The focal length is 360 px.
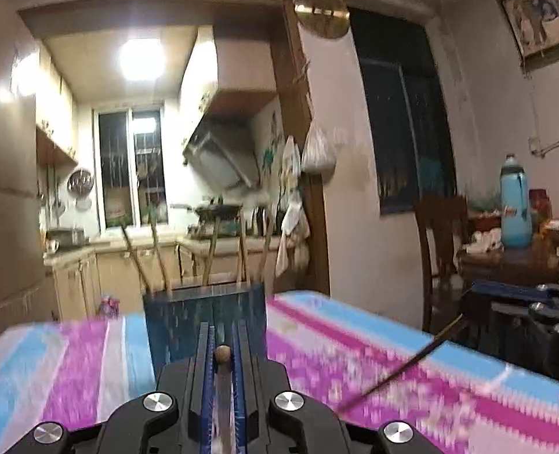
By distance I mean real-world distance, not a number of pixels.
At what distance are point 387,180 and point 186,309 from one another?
183.9 centimetres

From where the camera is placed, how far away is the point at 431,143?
224.2 cm

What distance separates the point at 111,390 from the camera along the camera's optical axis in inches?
15.85

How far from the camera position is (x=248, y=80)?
193.9cm

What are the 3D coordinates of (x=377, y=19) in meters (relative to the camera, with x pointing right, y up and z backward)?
(0.723, 1.405, -2.095)

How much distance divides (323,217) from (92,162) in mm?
2751

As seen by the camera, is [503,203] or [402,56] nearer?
[503,203]

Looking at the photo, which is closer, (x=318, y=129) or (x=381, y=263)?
(x=318, y=129)

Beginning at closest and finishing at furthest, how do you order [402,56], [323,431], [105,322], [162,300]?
[323,431], [162,300], [105,322], [402,56]

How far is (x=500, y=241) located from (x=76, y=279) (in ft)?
7.686

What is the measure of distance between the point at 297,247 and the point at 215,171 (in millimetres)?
1454

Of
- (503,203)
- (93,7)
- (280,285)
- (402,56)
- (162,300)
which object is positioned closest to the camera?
(162,300)

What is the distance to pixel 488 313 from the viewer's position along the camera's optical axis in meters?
0.162

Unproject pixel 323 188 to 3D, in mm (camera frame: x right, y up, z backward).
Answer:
(220, 189, -1769)

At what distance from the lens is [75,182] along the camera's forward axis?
3.210m

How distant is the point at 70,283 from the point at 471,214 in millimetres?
2541

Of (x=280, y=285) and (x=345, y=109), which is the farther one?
(x=280, y=285)

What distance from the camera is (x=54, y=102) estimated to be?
7.437 feet

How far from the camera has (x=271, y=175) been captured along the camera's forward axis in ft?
7.684

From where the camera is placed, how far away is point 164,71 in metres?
2.955

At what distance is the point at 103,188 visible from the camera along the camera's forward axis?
3.454m

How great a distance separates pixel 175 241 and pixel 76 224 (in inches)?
44.60

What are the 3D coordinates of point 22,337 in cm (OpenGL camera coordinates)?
(-52.6, -23.4, -57.8)
